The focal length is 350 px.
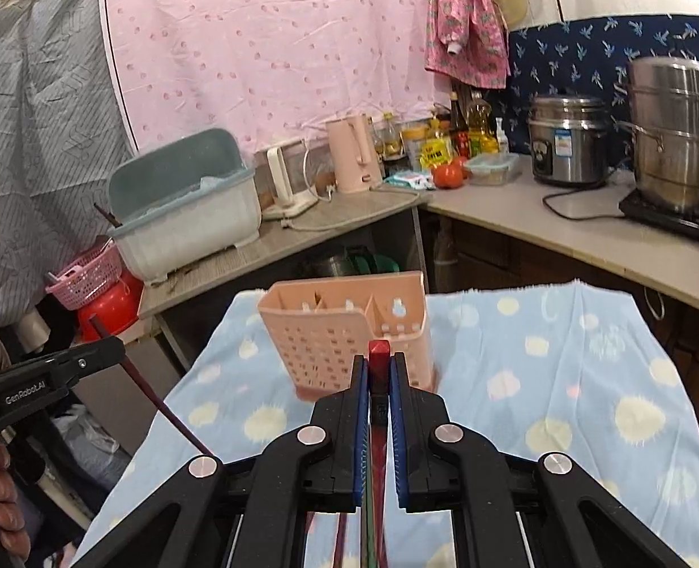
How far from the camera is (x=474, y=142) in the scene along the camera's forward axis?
1.098 meters

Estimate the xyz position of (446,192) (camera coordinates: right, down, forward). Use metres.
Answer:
(0.286, -0.272, 0.990)

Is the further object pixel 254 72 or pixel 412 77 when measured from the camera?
pixel 412 77

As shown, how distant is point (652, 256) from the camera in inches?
18.17

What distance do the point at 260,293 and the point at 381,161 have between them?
27.60 inches

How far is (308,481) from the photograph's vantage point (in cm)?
6.7

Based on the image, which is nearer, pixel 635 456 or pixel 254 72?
pixel 635 456

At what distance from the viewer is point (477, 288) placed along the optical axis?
1.084m

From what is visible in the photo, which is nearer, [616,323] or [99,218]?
[616,323]

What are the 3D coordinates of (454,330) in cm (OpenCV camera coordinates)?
(14.9, 6.7, 48.6)

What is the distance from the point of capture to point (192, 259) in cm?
83.4

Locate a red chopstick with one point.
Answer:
[378,353]

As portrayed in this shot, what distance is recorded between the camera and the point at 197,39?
798mm

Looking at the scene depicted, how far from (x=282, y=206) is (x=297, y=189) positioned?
7.0 centimetres

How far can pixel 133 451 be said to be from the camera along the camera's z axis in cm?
84.4

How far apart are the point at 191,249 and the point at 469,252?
799 millimetres

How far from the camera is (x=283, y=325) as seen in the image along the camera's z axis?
389mm

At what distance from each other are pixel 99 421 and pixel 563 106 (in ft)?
5.115
